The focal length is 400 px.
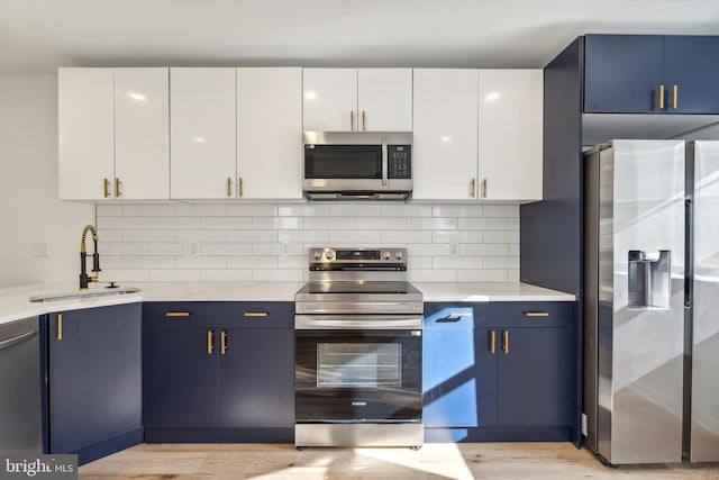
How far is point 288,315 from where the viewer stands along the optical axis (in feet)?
7.61

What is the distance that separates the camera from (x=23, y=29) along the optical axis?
2.28 metres

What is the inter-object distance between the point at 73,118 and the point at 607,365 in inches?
138

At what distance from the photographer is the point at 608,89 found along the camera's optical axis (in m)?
2.22

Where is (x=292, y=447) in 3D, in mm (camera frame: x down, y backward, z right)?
(1215, -2326, -391)

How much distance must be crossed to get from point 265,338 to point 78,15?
2029 millimetres

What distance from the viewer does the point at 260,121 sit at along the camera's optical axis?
2586 millimetres

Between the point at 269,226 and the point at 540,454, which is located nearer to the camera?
the point at 540,454

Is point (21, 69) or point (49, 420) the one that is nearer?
point (49, 420)

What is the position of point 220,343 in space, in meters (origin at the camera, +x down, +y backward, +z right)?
(0.60, -2.31, -0.81)

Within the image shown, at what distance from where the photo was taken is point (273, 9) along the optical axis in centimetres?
209

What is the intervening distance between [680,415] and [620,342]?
490 mm

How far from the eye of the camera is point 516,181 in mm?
2617

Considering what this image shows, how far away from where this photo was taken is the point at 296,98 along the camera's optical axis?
8.46ft

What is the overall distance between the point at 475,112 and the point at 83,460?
10.0 feet

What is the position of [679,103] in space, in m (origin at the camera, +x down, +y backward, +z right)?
(-0.76, -2.21, 1.78)

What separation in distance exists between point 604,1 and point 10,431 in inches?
139

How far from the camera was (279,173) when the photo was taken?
2596mm

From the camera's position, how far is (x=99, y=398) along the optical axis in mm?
2170

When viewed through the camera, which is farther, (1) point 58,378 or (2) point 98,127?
(2) point 98,127

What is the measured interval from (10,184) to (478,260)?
137 inches
